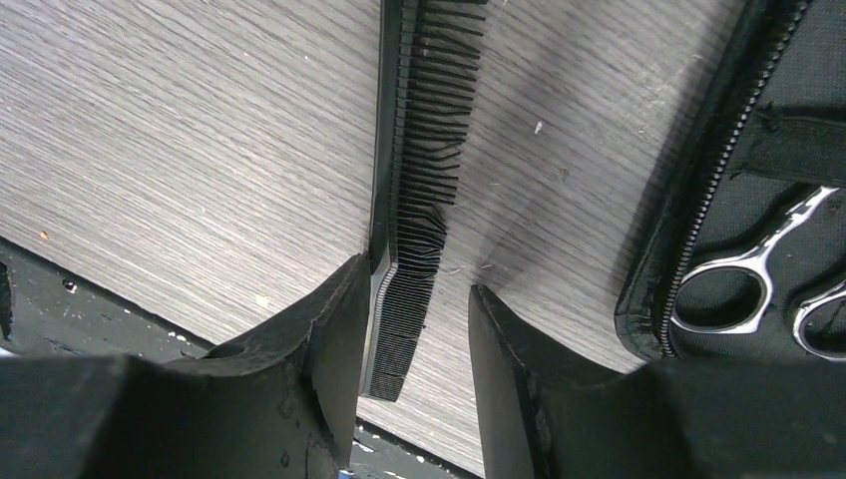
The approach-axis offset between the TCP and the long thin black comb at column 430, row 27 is 0.022 m.
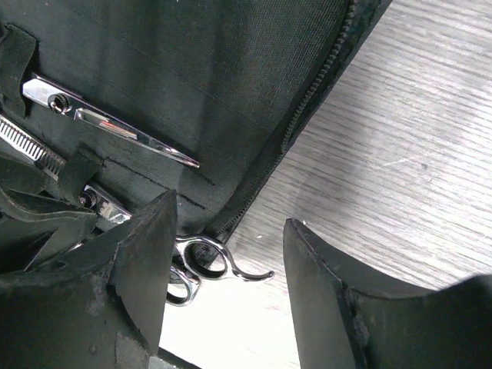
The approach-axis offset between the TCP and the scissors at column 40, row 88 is 0.052 m.
